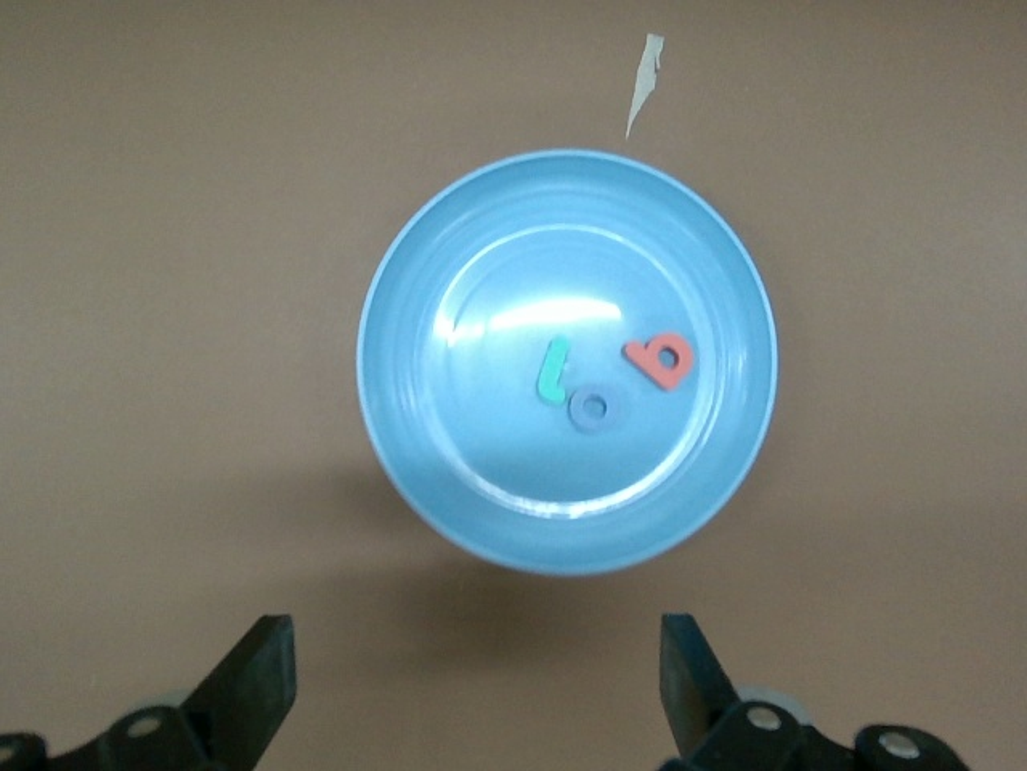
Query: Does the blue plate stretch wider than 10 centimeters?
Result: yes
Query: Please report the distance between the lens and the blue plate. Tell me briefly.
Result: Maybe 30.5 centimeters.
